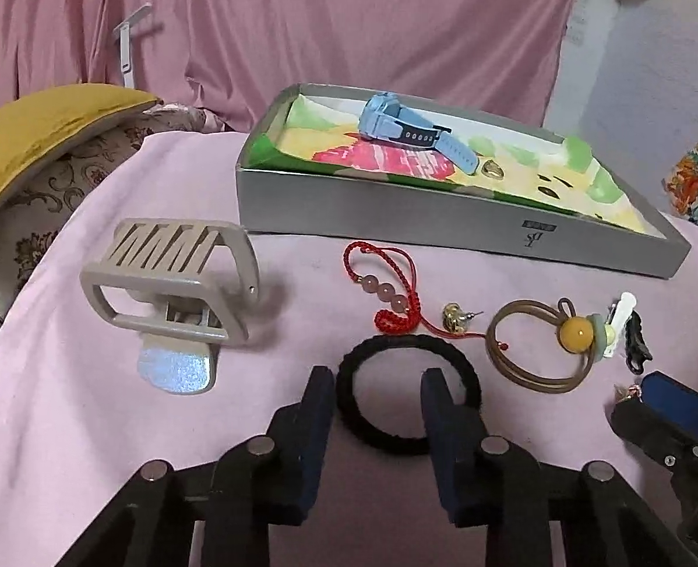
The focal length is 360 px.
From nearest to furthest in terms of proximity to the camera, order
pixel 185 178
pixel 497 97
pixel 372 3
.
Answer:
1. pixel 185 178
2. pixel 372 3
3. pixel 497 97

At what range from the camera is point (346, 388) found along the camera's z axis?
0.13 m

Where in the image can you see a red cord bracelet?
(382, 291)

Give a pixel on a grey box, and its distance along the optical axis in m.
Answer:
(441, 222), 0.182 m

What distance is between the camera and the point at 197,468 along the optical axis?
7.4 centimetres

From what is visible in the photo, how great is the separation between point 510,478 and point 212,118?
45.48 inches

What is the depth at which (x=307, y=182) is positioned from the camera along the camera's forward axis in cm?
16.5

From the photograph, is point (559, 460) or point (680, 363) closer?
point (559, 460)

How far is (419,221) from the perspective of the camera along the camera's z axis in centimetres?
18.2

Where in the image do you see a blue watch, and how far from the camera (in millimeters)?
(399, 126), 278 millimeters

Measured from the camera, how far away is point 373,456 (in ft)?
0.36

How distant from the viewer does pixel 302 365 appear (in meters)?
0.13

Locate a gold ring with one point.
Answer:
(492, 168)

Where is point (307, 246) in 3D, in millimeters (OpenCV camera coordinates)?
(-22, -19, 185)

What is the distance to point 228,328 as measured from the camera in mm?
108

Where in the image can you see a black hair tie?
(411, 394)

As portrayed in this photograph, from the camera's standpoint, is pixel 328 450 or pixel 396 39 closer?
pixel 328 450

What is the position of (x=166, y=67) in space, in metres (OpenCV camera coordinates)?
(-0.648, -0.746, 0.965)

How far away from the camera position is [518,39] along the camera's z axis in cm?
91.9

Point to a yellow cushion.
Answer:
(15, 151)

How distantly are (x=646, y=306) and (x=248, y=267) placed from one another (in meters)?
0.25

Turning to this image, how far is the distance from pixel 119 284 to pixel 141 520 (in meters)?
0.07
